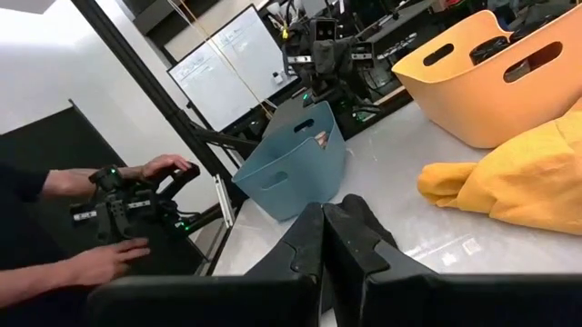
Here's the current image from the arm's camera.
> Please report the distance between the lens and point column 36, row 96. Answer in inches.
88.9 inches.
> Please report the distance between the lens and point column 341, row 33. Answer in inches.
23.7 inches.
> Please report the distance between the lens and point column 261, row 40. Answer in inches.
128.9 inches.
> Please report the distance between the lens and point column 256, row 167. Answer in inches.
25.9 inches.
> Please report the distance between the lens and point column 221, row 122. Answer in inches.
139.3 inches.
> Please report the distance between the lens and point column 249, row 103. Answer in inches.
137.2 inches.
